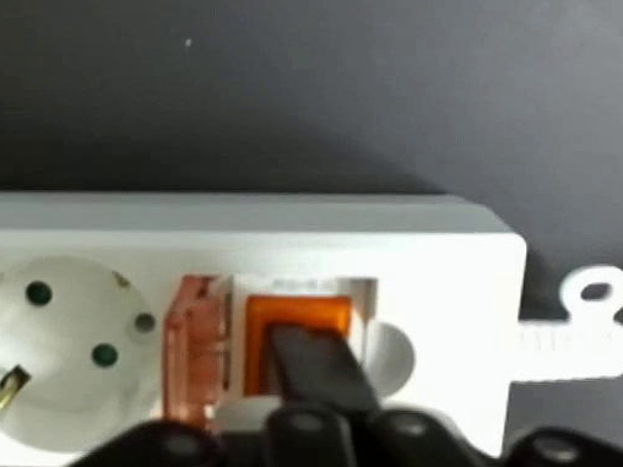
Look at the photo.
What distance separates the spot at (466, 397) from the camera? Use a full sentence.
In camera coordinates, the spot at (466, 397) has a depth of 7.4 in.
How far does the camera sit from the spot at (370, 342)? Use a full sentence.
In camera coordinates, the spot at (370, 342) has a depth of 7.2 in.
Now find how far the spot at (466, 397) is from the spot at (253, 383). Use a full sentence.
The spot at (466, 397) lies at a distance from the spot at (253, 383) of about 1.7 in.
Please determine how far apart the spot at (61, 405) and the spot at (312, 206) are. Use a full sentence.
The distance separating the spot at (61, 405) and the spot at (312, 206) is roughly 2.7 in.
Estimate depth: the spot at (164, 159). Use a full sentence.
The distance from the camera to the spot at (164, 159) is 7.9 in.
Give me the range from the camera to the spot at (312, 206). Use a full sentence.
The estimated depth of the spot at (312, 206) from the camera is 7.7 in.
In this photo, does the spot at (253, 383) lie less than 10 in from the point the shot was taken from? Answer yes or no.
Yes.
